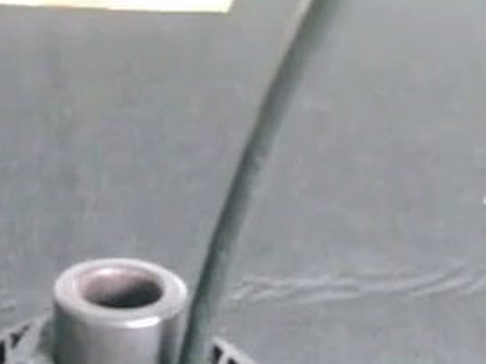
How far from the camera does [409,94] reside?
0.531 m

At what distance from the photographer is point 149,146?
1.506ft

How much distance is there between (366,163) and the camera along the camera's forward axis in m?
0.490

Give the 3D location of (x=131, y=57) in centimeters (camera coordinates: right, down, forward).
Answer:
(-6.8, -7.6, 49.0)

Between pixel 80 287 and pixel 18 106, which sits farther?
pixel 18 106

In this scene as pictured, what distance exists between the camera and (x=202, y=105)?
1.596 feet

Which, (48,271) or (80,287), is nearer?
(80,287)

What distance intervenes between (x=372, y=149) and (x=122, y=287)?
15.37 inches

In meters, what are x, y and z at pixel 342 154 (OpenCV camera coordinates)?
(0.057, -0.016, 0.489)

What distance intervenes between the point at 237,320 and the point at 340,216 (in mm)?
92

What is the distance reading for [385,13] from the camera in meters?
0.570

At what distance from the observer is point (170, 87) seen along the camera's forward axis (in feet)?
1.597

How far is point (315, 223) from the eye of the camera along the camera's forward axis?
1.495 feet

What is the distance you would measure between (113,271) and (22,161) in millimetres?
326

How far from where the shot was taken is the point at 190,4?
52.1cm

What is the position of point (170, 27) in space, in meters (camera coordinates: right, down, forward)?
(-0.046, -0.098, 0.513)

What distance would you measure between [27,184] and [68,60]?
92 mm

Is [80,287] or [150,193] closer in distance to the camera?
[80,287]

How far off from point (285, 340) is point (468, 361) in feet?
0.317

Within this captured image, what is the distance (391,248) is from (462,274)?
41 millimetres

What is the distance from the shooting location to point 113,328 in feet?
0.349
